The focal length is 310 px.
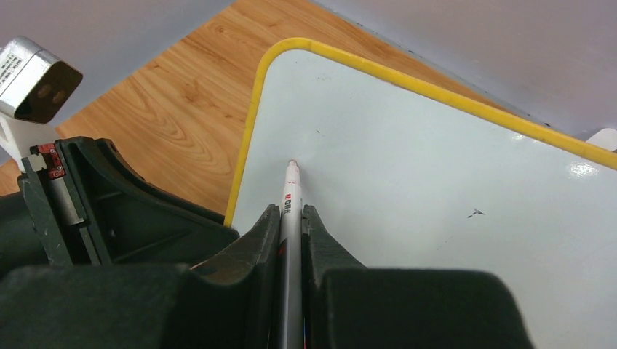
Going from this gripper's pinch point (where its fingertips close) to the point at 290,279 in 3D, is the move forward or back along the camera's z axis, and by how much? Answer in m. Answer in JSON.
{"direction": "back", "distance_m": 0.051}

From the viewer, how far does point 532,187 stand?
0.145 metres

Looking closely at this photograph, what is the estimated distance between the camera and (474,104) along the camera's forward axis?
0.468 ft

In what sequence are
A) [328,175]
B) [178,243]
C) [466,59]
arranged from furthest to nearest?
1. [466,59]
2. [178,243]
3. [328,175]

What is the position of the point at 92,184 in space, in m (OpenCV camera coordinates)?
(-0.125, 0.007, 0.182)

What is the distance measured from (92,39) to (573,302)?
1.953 ft

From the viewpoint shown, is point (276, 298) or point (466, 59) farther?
point (466, 59)

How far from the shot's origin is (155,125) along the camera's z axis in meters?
0.438

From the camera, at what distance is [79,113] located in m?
0.448

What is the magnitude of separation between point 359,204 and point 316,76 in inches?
2.98

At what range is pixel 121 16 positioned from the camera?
0.463 meters

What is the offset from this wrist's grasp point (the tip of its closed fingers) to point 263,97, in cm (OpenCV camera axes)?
(-1.8, -6.1, 2.5)

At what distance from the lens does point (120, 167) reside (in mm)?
206

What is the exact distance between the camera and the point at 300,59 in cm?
16.1

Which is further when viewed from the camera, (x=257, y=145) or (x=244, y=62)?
(x=244, y=62)

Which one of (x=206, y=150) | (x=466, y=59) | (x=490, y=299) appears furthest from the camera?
(x=466, y=59)

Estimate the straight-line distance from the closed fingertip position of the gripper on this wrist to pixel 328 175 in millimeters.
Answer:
41

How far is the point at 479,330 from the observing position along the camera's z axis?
0.030 metres

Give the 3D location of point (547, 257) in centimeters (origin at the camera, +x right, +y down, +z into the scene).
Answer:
(12.0, 4.2, 15.4)

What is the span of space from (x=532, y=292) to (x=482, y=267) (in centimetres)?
2.7

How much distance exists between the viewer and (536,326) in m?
0.169

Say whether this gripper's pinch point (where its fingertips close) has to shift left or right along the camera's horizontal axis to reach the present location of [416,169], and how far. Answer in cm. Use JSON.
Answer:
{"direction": "right", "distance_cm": 6.4}

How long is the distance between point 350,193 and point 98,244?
146mm

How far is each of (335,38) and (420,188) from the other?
16.38 inches

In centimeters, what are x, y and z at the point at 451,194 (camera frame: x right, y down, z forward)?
(7.5, 1.1, 16.1)

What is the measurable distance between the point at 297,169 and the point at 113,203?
11.3cm
